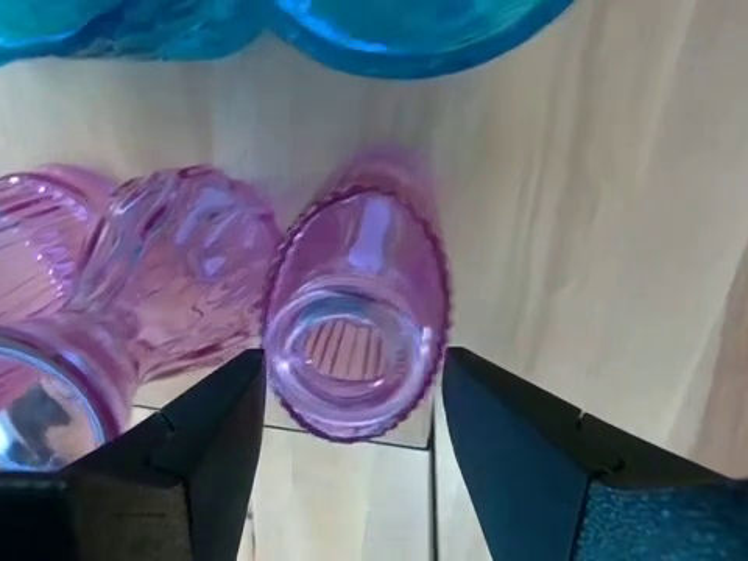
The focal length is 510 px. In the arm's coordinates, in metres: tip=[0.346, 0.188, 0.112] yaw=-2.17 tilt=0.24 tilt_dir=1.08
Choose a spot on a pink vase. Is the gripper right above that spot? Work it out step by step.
Pink vase: pixel (356, 337)
Spot straight below the gripper: (361, 373)
Gap right in the picture: about -0.002 m
Gap up in the picture: about 0.008 m
Picture right, in the arm's axes = (cos(yaw), sin(yaw)) = (cos(-2.17), sin(-2.17)) = (-0.564, -0.826)
Picture up, in the arm's axes = (-sin(yaw), cos(yaw)) = (0.826, -0.564)
Move = gap right * picture right + gap up * picture up = -0.002 * (-0.564, -0.826) + 0.008 * (0.826, -0.564) = (0.008, -0.003) m
New position = tip + move = (0.346, 0.188) + (0.008, -0.003) = (0.354, 0.185) m
Length of the move = sqrt(0.008^2 + (-0.003)^2) = 0.009 m
Lined up (within 0.02 m)? 0.009 < 0.02, so yes
